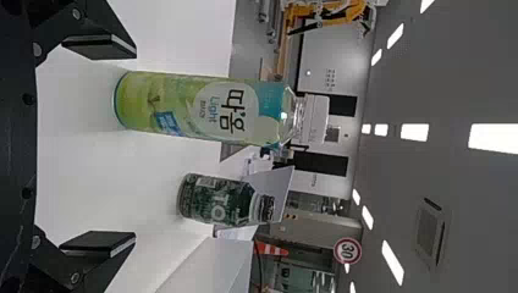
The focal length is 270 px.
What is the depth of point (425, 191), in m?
3.958
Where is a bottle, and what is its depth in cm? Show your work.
Pixel: (218, 200)
Edge pixels: (178, 194), (272, 210)
Size in the image = √((272 − 178)² + (210 − 194)²) = 95 px
Actual size ≈ 13.1 cm
Depth = focal length × actual size / size in the image = 270 × 13.1 / 95 = 37.2 cm
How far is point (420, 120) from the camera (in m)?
4.557
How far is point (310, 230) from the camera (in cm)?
794.7
